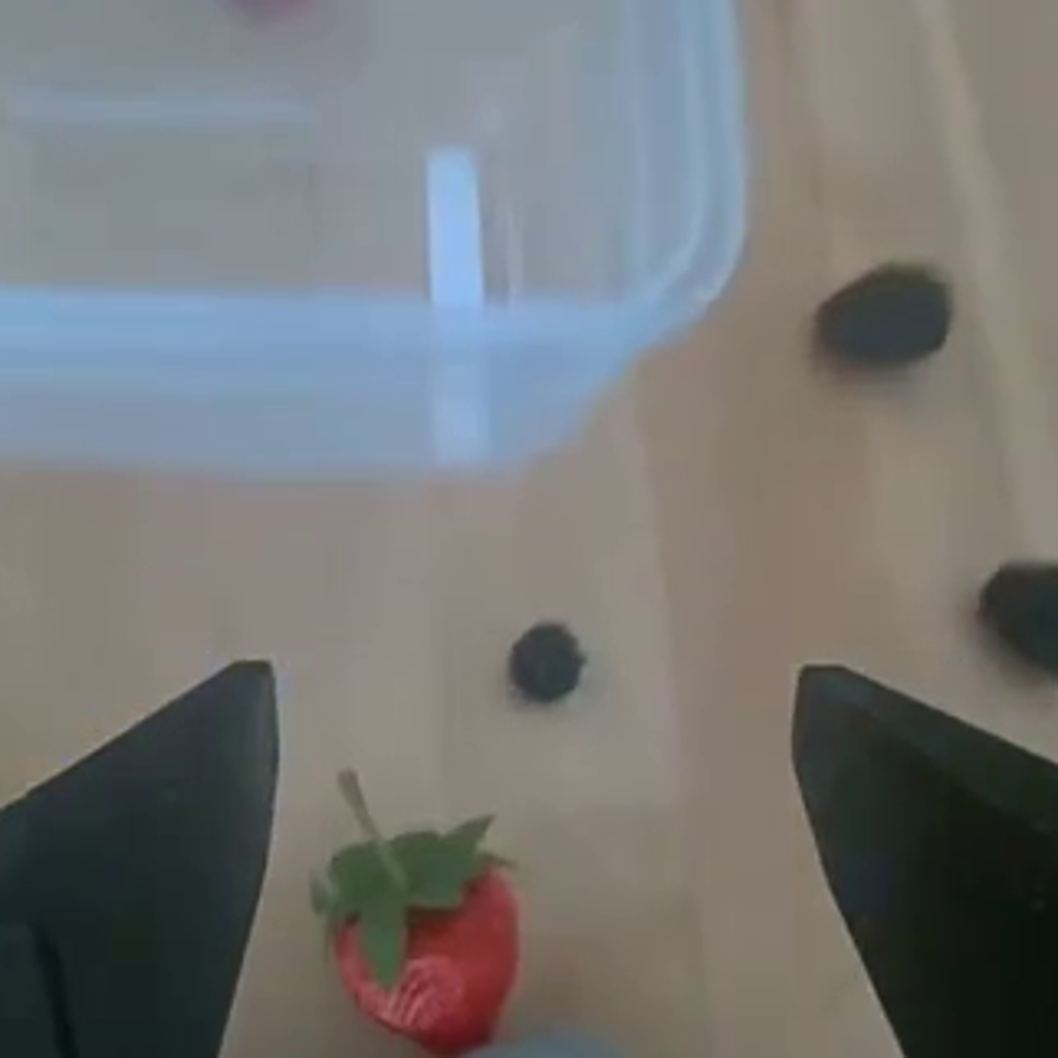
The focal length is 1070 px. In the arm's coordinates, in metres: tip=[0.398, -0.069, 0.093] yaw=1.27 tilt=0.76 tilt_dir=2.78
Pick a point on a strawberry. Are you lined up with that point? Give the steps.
Strawberry: at (409, 892)
Going straight down, the gripper lands at: (457, 845)
Gap right in the image ≈ -0.008 m
Gap up in the image ≈ -0.008 m
Image right, in the arm's axes = (cos(yaw), sin(yaw)) = (cos(1.27), sin(1.27)) = (0.296, 0.955)
Image up, in the arm's axes = (-sin(yaw), cos(yaw)) = (-0.955, 0.296)
Move = gap right * image right + gap up * image up = -0.008 * (0.296, 0.955) + (-0.008) * (-0.955, 0.296) = (0.005, -0.010) m
New position = tip + move = (0.398, -0.069) + (0.005, -0.010) = (0.403, -0.079) m
Length of the move = sqrt(0.005^2 + (-0.010)^2) = 0.011 m
Lined up (within 0.02 m)? 0.011 < 0.02, so yes
